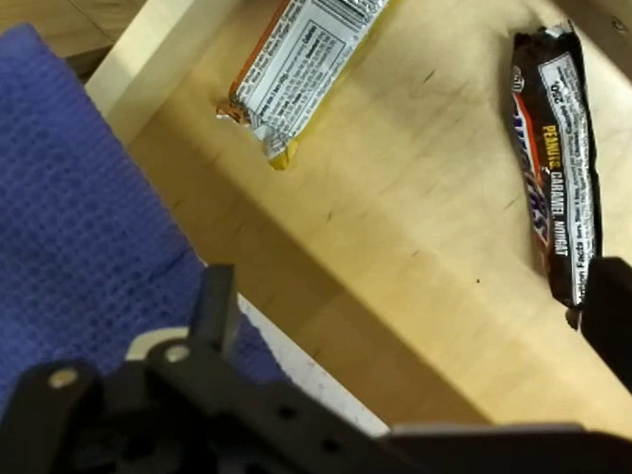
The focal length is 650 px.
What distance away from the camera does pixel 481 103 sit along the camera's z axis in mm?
307

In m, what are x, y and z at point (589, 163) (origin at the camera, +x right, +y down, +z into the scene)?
(0.117, -0.032, 0.282)

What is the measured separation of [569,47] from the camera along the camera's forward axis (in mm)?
267

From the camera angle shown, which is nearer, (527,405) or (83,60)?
(83,60)

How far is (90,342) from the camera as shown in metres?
0.198

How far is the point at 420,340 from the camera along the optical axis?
36.0 cm

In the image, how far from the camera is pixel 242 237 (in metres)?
0.355

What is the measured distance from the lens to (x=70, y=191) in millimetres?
182

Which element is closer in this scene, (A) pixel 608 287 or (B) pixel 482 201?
(A) pixel 608 287

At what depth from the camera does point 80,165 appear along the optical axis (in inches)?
7.11

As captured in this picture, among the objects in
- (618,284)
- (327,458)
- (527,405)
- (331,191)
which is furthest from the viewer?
(527,405)

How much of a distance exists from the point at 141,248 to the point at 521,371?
246 mm

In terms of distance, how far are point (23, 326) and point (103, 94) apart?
9.2 cm

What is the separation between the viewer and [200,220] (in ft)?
1.165

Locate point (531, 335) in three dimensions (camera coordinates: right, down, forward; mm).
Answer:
(114, 52, 348)

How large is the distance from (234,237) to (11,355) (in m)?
0.164

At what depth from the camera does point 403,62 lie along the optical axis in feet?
1.001

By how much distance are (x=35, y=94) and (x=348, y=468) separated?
0.475 ft

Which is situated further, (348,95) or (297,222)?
(297,222)

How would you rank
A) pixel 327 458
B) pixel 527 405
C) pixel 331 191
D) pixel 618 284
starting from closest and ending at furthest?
pixel 327 458 < pixel 618 284 < pixel 331 191 < pixel 527 405

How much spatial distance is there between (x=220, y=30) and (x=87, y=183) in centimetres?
15.6

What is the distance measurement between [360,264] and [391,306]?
0.029m

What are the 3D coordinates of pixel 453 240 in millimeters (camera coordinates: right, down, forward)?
(70, 2, 336)
